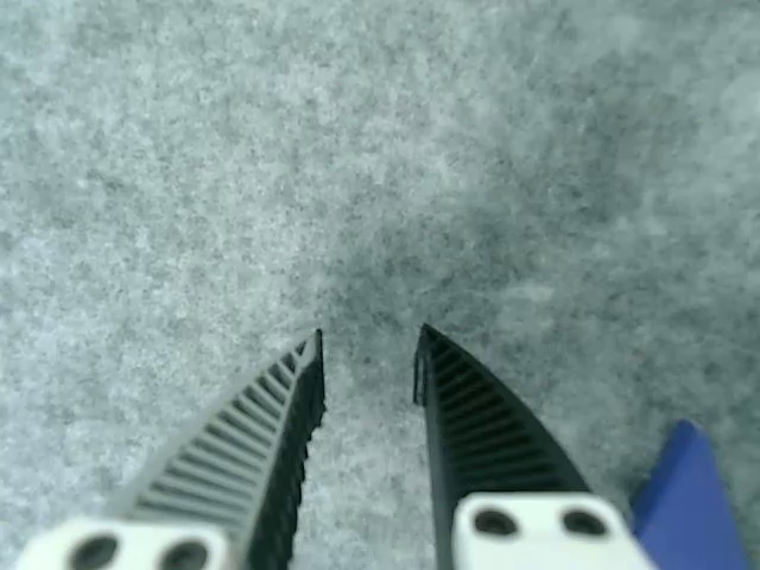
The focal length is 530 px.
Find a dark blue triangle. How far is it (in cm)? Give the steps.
Location: (689, 500)
Opposite edges: (634, 521), (725, 492)
Size in the image = √((725 - 634)² + (521 - 492)²) = 96 px
True size ≈ 2.0 cm
Depth = focal length × true size / size in the image = 530 × 2.0 / 96 = 11.0 cm
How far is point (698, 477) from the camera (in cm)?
11.6
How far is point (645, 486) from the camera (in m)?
0.13
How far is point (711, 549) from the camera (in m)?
0.12
